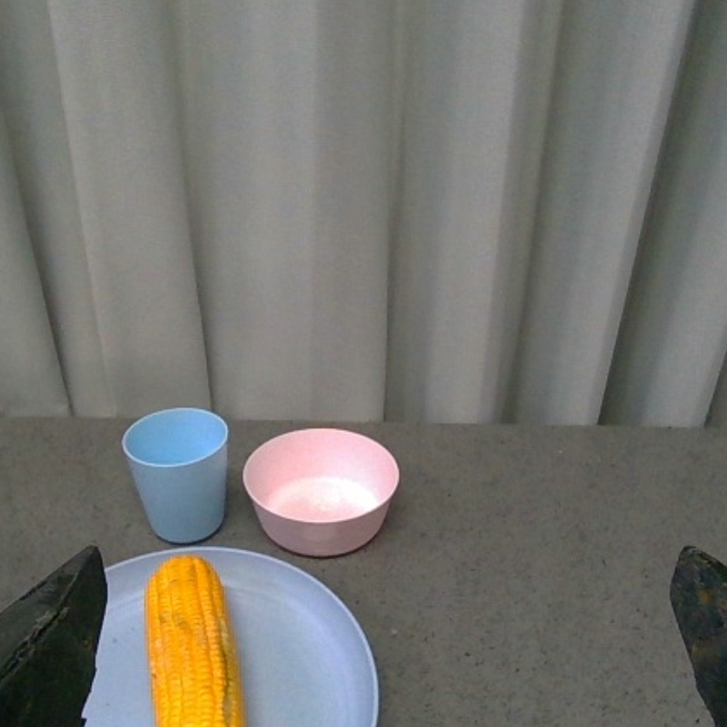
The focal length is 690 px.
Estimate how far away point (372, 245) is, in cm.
60.4
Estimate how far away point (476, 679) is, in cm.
42.2
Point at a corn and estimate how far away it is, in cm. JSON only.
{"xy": [191, 648], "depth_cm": 38.6}
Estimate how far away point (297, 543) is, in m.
0.511
